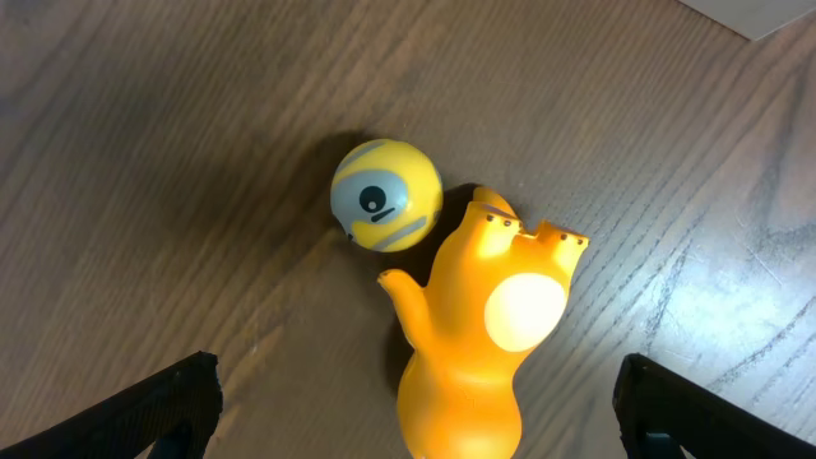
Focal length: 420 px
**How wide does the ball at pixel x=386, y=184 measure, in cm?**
5.5 centimeters.

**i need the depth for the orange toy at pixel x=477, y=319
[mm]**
182 millimeters.

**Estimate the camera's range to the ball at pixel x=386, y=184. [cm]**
19.5 centimeters.

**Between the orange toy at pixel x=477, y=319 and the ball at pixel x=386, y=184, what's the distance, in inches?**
2.9 inches.

